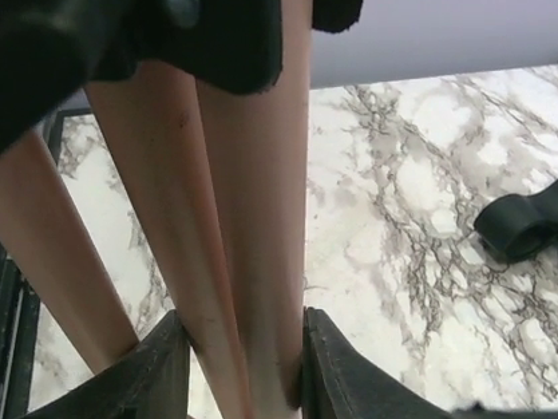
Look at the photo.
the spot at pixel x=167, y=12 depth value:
6.5 cm
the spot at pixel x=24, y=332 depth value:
39.0 cm
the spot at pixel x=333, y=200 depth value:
49.9 cm
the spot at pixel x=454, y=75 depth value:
67.5 cm
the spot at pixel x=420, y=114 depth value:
60.8 cm
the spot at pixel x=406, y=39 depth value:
68.6 cm
